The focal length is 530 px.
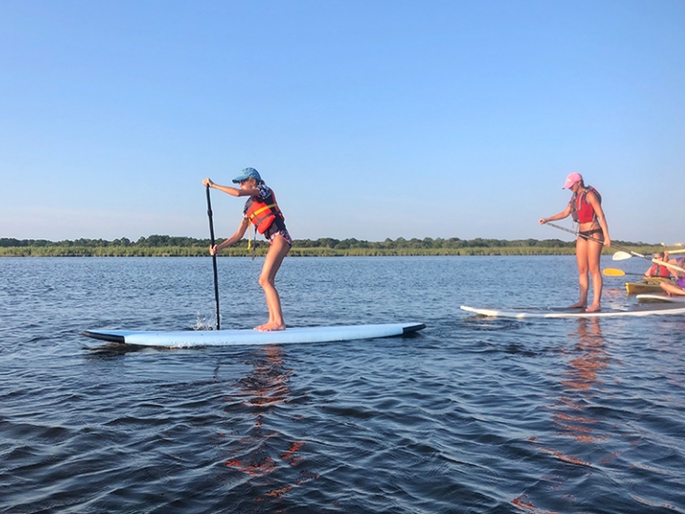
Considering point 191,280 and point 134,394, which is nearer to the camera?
point 134,394

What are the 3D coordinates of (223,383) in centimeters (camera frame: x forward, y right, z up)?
(656, -146, -155)

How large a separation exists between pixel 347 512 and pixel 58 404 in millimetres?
3855

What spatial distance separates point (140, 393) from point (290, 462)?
2.77 metres

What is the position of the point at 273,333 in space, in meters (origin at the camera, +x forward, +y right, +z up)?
(9.21, -1.19, -1.31)

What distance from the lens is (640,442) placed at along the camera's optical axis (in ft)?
14.7

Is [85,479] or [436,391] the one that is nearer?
[85,479]

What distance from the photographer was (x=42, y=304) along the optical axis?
643 inches

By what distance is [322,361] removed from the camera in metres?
7.95

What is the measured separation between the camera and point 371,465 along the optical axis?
13.1 feet

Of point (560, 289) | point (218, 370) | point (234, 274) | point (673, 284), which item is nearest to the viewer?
point (218, 370)

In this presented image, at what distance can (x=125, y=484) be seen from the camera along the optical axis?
3.69 m

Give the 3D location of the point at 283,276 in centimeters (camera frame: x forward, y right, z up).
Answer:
(3445, -379, -130)

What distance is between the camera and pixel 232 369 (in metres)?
7.38

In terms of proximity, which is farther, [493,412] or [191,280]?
[191,280]

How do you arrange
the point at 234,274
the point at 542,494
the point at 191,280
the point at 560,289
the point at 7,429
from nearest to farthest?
the point at 542,494 → the point at 7,429 → the point at 560,289 → the point at 191,280 → the point at 234,274

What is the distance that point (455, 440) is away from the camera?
14.8ft

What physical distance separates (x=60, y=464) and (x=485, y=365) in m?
5.52

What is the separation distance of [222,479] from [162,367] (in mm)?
4131

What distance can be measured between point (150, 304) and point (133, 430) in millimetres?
12804

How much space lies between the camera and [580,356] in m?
8.13

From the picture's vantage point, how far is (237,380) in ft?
22.0

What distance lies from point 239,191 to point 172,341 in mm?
2796
